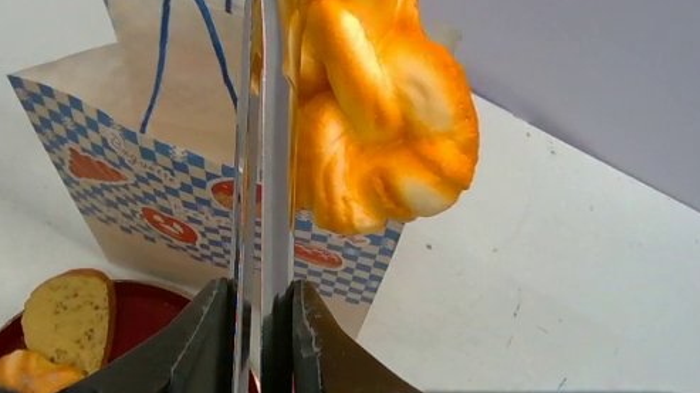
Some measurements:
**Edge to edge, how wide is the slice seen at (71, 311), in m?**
0.090 m wide.

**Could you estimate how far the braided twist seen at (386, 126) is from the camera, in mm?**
185 mm from the camera.

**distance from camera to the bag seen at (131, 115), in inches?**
Around 13.9 in.

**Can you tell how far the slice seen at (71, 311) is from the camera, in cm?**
The camera is 53.6 cm from the slice seen at (71, 311).

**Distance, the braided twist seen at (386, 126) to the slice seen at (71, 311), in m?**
The distance is about 0.440 m.

